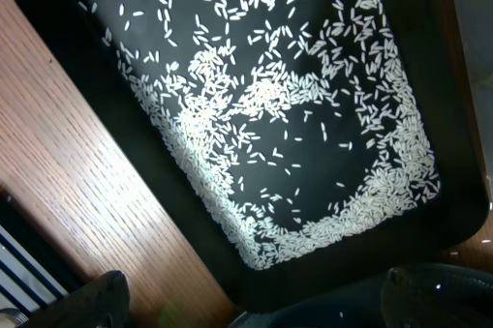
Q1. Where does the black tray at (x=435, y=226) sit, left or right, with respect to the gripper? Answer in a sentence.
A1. Relative to my fingers, the black tray at (x=435, y=226) is on my right.

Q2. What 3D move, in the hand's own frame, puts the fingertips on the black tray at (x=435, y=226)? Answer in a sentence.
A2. In the gripper's frame, the offset from the fingertips to the black tray at (x=435, y=226) is 0.129 metres to the right, 0.061 metres down and 0.116 metres forward.

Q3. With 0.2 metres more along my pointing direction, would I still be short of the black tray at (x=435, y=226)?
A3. No.

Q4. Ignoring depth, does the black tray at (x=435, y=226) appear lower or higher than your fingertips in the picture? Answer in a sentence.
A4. The black tray at (x=435, y=226) is higher in the picture.

